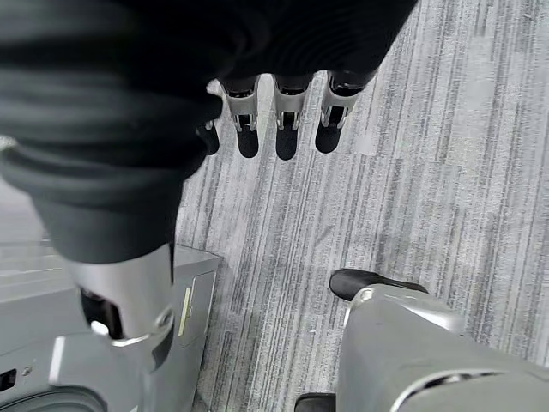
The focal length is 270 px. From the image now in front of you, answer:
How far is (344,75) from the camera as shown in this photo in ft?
0.338

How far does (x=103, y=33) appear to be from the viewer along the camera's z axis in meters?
0.038

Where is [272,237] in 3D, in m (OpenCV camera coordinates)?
(0.027, 0.043, 0.634)

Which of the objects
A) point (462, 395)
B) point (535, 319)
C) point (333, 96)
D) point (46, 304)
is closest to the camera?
point (462, 395)

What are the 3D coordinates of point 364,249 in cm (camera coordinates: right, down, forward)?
(22.0, 6.5, 57.9)

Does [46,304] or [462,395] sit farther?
[46,304]

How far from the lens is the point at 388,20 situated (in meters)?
0.064

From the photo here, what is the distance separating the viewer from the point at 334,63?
0.078 meters

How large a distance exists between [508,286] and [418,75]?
455 millimetres

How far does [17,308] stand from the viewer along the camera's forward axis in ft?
0.761

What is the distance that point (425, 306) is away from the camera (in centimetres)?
30.2

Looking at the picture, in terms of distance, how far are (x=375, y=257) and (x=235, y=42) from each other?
584mm

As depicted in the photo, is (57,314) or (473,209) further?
(473,209)

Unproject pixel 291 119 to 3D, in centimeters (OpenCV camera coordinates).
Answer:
(1.8, -6.0, 16.5)

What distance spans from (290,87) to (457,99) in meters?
0.594

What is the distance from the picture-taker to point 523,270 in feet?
1.651

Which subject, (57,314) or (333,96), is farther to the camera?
(57,314)

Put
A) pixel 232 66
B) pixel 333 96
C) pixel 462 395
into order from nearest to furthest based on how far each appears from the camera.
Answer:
pixel 232 66 < pixel 462 395 < pixel 333 96

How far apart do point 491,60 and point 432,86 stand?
0.117 meters

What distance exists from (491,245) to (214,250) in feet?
1.910

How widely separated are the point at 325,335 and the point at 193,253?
0.342 metres

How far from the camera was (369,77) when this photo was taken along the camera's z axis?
106mm

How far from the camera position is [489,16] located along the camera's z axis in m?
0.543
